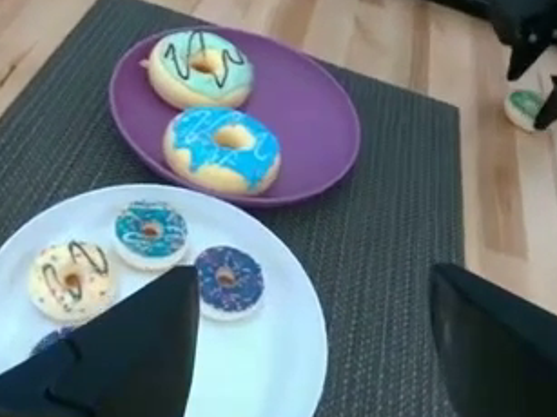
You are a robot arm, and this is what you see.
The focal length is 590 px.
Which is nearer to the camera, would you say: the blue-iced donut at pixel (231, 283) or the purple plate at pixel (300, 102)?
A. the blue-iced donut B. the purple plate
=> A. the blue-iced donut
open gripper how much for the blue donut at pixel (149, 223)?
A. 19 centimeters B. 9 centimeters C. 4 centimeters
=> C. 4 centimeters
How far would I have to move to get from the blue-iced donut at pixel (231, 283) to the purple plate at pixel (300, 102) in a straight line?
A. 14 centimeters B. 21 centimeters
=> B. 21 centimeters
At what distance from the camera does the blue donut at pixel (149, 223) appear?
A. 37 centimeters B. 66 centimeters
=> A. 37 centimeters
